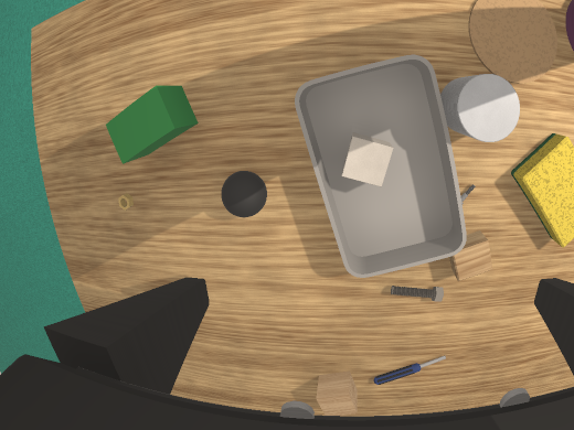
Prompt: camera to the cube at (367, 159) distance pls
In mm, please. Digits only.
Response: 253

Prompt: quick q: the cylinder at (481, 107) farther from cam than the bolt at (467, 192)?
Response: No

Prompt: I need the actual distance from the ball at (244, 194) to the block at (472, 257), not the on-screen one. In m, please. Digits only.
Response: 0.219

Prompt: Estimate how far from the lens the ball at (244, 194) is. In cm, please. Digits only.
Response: 28.1

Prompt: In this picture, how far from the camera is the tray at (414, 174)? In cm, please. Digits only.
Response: 28.2

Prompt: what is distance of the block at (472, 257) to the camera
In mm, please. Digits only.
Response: 273

